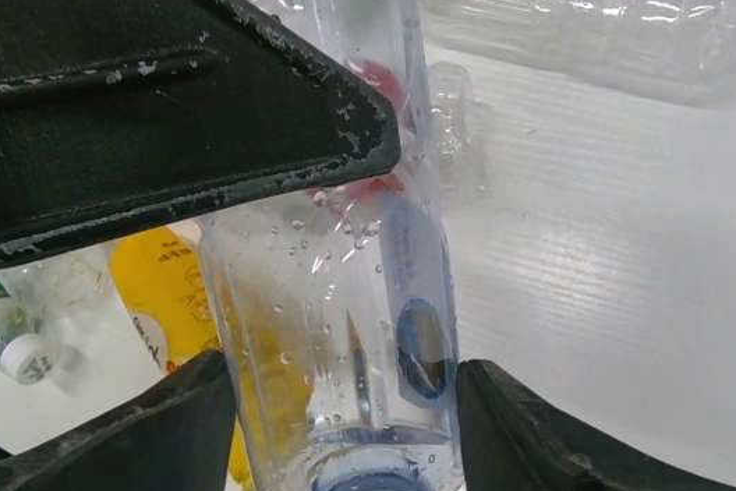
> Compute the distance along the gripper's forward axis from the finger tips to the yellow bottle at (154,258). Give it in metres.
0.157
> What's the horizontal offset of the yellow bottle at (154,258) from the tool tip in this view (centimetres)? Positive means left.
11.6
